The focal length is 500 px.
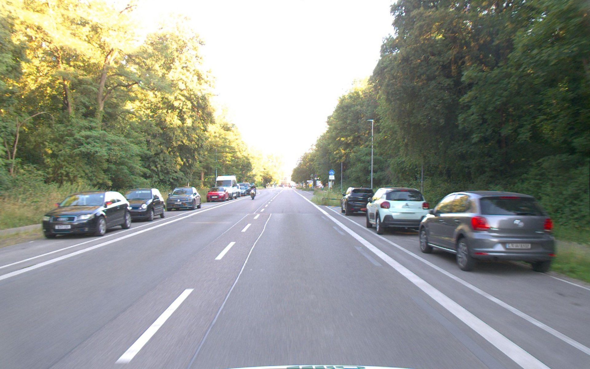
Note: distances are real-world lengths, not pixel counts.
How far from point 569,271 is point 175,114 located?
160 feet

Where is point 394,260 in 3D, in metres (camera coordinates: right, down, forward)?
(1.96, 1.56, 10.24)

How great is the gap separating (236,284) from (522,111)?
16158 mm

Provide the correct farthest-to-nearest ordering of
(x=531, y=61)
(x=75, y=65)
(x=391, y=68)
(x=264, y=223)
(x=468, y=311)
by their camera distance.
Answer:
(x=75, y=65)
(x=391, y=68)
(x=264, y=223)
(x=531, y=61)
(x=468, y=311)

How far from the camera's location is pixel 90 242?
46.3 ft

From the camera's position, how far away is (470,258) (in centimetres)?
916

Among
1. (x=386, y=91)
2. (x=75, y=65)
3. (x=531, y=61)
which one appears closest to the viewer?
(x=531, y=61)

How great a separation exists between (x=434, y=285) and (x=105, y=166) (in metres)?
34.1

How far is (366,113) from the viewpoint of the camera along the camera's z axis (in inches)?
2743

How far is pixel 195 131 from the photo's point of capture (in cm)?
5593

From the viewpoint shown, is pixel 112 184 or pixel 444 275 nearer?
pixel 444 275

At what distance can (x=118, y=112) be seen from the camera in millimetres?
41414

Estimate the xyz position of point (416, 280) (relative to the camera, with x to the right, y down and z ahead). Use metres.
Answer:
(1.91, 1.55, 8.12)

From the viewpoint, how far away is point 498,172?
23738 millimetres

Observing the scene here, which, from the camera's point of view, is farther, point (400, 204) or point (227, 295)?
point (400, 204)

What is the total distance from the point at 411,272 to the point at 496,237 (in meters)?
1.60

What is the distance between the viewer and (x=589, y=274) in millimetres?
8795

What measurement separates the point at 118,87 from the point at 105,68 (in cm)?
181

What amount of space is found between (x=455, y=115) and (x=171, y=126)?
3732 centimetres

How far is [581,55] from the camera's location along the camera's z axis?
12.8 m

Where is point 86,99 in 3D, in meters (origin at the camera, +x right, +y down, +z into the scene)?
(-15.08, -5.49, 35.02)

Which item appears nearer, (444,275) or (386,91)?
(444,275)

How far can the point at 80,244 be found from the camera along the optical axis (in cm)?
1360
